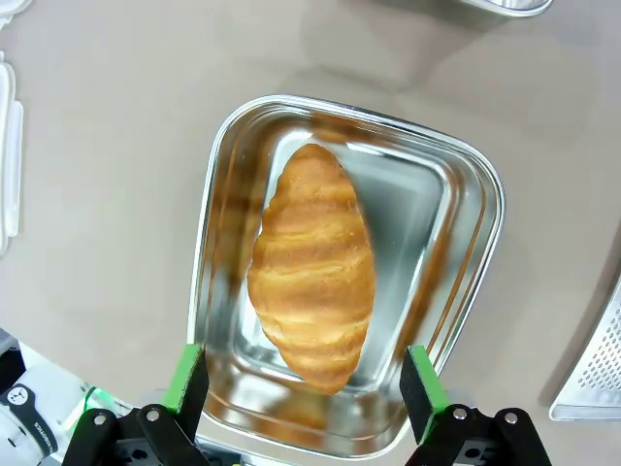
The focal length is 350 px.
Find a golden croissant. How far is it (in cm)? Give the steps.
Location: (312, 262)
Opposite edges: (252, 253), (374, 281)
Span in pixels = sqrt((374 - 252)**2 + (281 - 253)**2) = 125 px
Actual span ~ 6.4 cm
Distance from the camera = focal length * actual span / span in pixels = 350 * 6.4 / 125 = 17.9 cm
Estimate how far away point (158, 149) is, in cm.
20.2
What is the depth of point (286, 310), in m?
0.173
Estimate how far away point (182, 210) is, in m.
0.213
